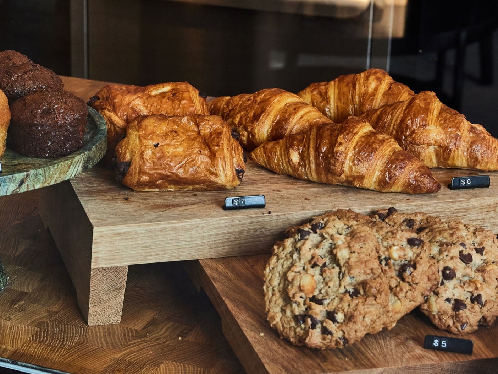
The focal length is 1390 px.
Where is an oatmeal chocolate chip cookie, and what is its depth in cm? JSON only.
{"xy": [329, 283], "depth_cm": 101.6}
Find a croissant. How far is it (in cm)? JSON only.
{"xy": [348, 159], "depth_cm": 114.7}
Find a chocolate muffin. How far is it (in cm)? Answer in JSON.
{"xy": [15, 74], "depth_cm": 113.8}
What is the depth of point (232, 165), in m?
1.155
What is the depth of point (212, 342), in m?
1.033
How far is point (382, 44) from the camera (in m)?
2.149
